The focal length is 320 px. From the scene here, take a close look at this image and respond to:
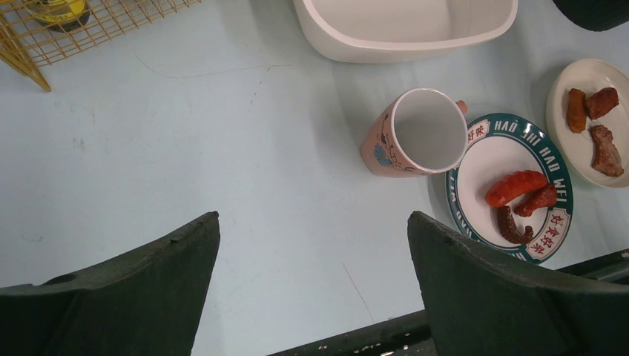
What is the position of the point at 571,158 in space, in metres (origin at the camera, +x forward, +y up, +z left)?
(0.437, 0.028, -0.353)

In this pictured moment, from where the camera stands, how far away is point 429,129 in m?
0.343

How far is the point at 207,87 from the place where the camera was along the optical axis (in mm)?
347

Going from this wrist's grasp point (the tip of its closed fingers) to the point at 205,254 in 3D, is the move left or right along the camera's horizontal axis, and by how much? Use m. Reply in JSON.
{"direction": "left", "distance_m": 0.044}

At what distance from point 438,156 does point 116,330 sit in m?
0.308

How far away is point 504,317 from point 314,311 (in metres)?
0.296

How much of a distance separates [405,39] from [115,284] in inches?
17.36

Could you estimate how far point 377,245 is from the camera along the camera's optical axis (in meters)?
0.372

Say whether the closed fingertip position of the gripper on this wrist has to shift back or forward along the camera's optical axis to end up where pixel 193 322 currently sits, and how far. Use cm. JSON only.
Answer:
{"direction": "back", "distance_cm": 3.3}

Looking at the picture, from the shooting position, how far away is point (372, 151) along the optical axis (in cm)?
33.9

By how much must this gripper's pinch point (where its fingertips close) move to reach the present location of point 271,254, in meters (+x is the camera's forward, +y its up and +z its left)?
(0.190, -0.062, 0.047)

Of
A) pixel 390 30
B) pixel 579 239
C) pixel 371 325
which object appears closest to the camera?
pixel 371 325

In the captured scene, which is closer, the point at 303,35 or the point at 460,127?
the point at 460,127

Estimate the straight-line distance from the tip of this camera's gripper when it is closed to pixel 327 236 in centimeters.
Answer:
21.4

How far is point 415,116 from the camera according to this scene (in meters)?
0.343

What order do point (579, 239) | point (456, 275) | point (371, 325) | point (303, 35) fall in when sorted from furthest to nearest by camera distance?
1. point (579, 239)
2. point (303, 35)
3. point (371, 325)
4. point (456, 275)

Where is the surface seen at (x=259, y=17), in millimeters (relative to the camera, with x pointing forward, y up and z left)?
(375, 190, 67)

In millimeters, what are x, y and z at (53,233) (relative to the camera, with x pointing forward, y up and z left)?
(291, -51, 243)

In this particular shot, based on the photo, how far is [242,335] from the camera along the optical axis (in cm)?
32.1

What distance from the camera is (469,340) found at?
0.292 feet

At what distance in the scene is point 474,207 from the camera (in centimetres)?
40.8

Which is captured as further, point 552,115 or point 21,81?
point 552,115

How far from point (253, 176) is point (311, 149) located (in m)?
0.073

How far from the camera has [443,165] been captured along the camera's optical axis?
303 millimetres

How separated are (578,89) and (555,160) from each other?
129 mm

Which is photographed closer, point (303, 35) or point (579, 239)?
point (303, 35)

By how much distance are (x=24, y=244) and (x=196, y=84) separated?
0.218m
